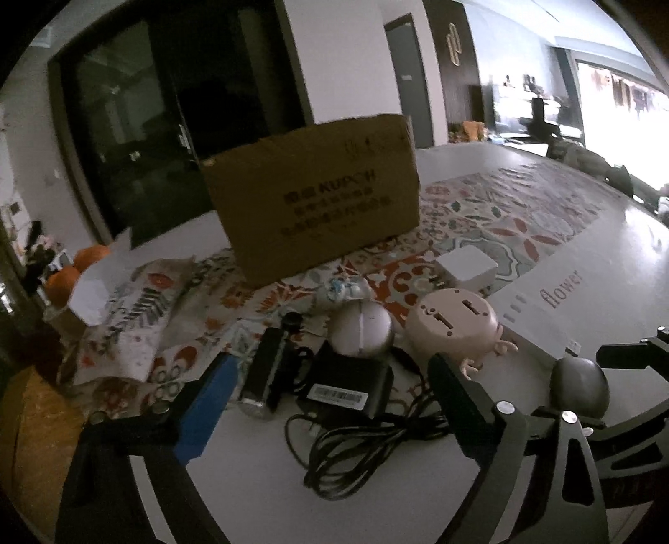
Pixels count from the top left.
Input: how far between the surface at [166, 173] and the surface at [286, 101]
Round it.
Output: 86 centimetres
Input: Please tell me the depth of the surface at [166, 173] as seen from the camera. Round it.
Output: 122 centimetres
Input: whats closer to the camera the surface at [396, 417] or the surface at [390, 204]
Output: The surface at [396, 417]
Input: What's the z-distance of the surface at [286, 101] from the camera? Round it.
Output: 130 centimetres
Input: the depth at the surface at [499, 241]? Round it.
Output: 27 centimetres
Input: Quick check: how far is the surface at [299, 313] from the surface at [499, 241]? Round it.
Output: 26 centimetres
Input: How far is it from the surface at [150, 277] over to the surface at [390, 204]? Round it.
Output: 31 centimetres
